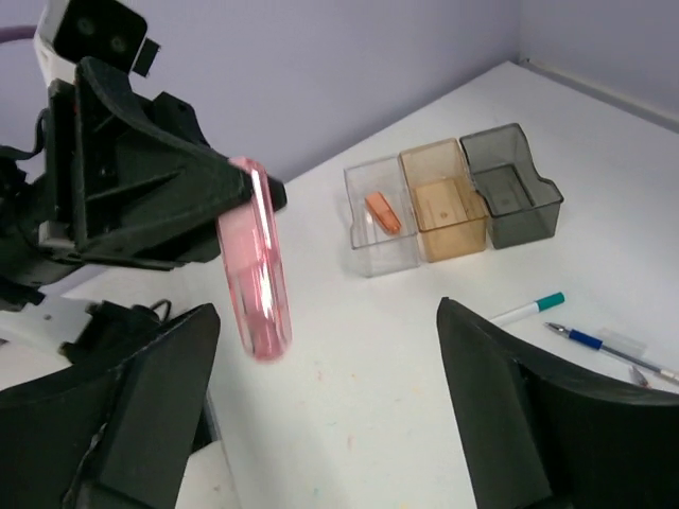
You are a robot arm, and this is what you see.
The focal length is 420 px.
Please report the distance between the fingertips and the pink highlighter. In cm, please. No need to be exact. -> roughly 5 cm
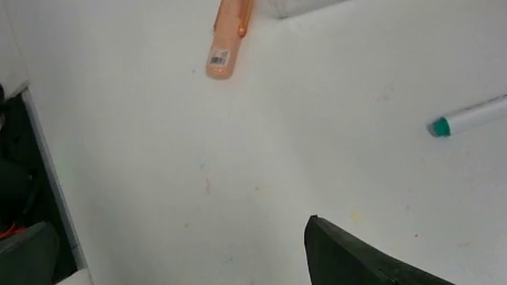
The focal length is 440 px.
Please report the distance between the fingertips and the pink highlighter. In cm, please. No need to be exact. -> roughly 24 cm
